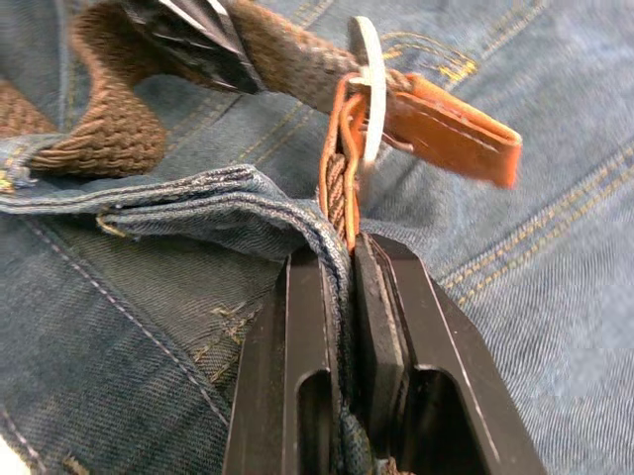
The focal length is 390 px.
Question: Need depth of the surface at column 98, row 63 from the camera.
Answer: 5.0 inches

Question: How far does the camera sit from the buckle near column 365, row 84?
Answer: 3.8 inches

Question: Guess how far the surface at column 599, row 97 is from the lens.
Answer: 6.6 inches

Question: Quick one: the surface at column 21, row 345 or the surface at column 206, row 191, which is farther out from the camera?
Answer: the surface at column 21, row 345

